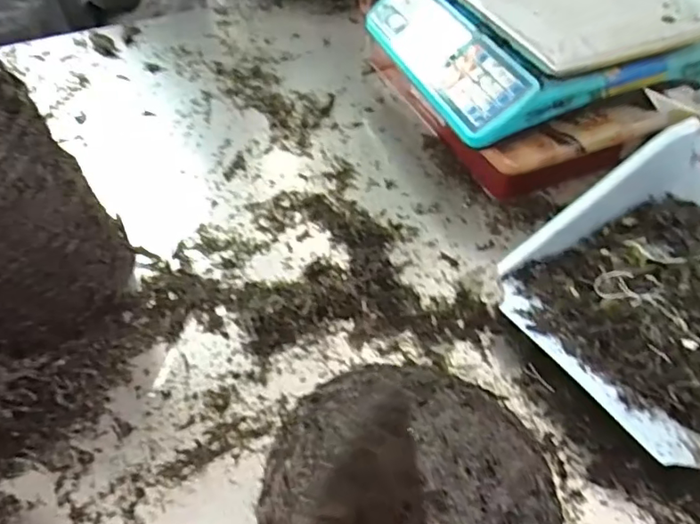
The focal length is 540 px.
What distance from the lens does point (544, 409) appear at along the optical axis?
51.1cm

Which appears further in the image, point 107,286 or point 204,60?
point 204,60

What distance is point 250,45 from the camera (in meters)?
0.903

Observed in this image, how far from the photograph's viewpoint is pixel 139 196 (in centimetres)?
68.3

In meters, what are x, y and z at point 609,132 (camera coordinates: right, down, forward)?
(0.316, -0.160, 0.675)

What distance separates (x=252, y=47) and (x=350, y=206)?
16.22 inches

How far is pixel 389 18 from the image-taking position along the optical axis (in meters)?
0.754

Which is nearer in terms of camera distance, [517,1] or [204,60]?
[517,1]

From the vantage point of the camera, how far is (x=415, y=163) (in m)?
0.731

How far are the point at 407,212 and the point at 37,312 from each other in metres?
0.416

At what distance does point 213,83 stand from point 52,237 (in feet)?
1.448

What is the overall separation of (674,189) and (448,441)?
1.152ft

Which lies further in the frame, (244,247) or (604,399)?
(244,247)

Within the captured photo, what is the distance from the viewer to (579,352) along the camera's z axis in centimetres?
49.5

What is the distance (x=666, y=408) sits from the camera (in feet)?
1.512

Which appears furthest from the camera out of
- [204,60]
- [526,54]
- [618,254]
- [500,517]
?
[204,60]

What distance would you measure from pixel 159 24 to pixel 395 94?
1.597 feet

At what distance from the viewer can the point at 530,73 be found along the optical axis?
614 mm

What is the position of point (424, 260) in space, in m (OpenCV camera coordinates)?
(0.084, -0.003, 0.624)

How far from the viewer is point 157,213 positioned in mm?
667

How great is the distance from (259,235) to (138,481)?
0.969 feet

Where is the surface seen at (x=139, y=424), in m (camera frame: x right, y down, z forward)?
(-0.193, 0.149, 0.494)

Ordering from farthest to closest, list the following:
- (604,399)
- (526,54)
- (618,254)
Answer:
(526,54)
(618,254)
(604,399)
